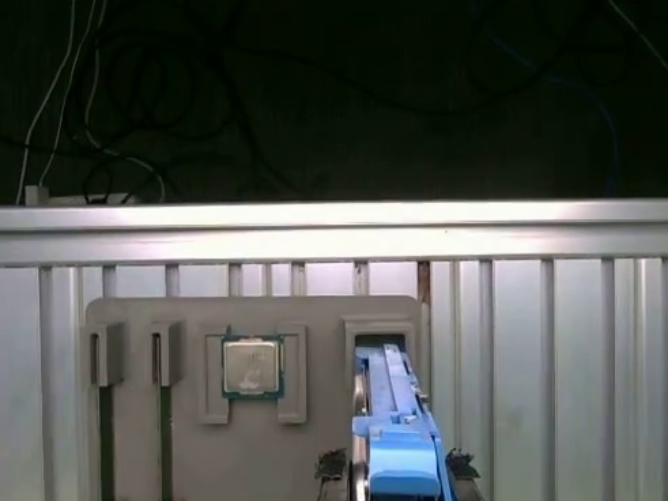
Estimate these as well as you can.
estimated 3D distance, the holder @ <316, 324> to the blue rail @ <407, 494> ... 210 millimetres
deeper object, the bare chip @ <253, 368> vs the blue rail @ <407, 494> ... the bare chip
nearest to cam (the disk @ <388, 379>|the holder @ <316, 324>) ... the disk
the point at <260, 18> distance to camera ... 1182 millimetres
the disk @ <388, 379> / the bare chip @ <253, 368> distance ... 134 millimetres
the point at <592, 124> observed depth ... 1162 millimetres
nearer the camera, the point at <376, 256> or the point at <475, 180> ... the point at <376, 256>
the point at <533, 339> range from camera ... 340 millimetres
